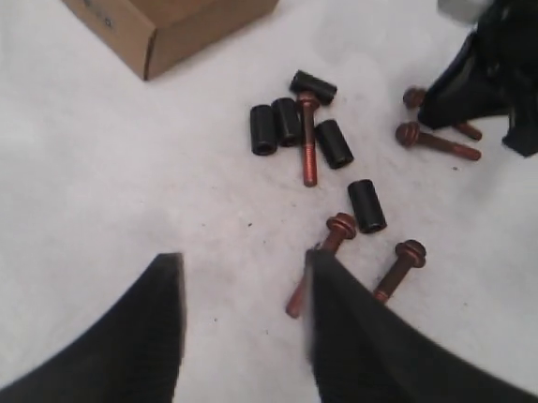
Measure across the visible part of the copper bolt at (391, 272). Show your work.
Actual size ≈ 4.2 cm
Edges: (375, 288), (422, 244)
Apparent size = sqrt((422 - 375)^2 + (288 - 244)^2) = 64 px
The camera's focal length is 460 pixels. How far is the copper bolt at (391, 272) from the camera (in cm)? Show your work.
Distance = focal length * actual size / apparent size = 460 * 4.2 / 64 = 30.2 cm
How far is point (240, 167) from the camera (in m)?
0.307
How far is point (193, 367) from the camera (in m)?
0.237
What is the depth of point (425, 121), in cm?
36.3
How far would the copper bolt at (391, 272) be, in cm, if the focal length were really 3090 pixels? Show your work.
Distance = focal length * actual size / apparent size = 3090 * 4.2 / 64 = 202.8 cm
